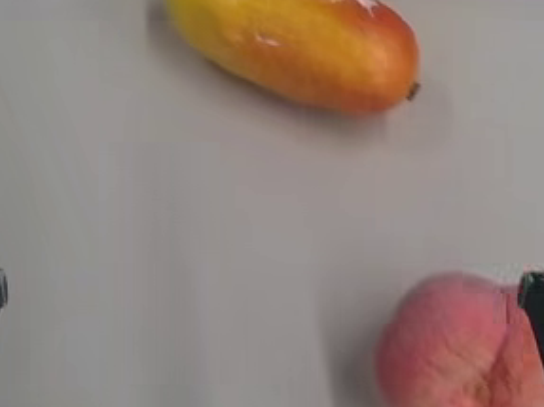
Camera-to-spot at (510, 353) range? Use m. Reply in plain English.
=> The camera is 0.216 m from the spot at (510, 353).
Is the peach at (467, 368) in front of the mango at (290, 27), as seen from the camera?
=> Yes.
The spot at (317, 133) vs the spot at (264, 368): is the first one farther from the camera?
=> Yes.
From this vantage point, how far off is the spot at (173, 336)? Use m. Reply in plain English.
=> Around 0.264 m.
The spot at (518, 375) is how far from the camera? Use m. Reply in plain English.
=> About 0.213 m.
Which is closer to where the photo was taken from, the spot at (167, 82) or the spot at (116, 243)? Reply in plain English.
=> Pretty sure it's the spot at (116, 243).
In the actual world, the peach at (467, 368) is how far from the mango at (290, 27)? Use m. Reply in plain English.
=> Close to 0.139 m.
